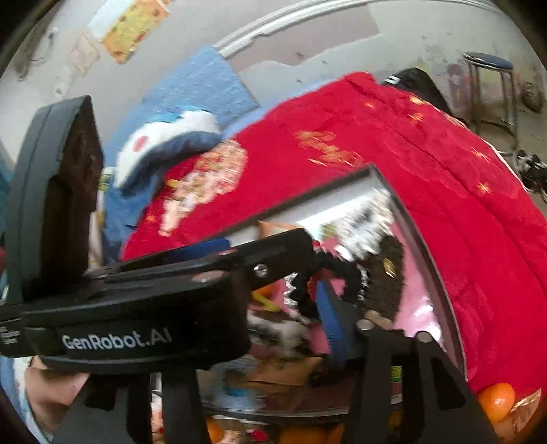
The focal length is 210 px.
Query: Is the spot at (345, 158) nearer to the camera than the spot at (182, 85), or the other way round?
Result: the spot at (345, 158)
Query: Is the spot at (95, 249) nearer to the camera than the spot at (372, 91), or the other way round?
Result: the spot at (372, 91)
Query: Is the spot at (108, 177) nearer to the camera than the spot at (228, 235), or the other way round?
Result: the spot at (228, 235)
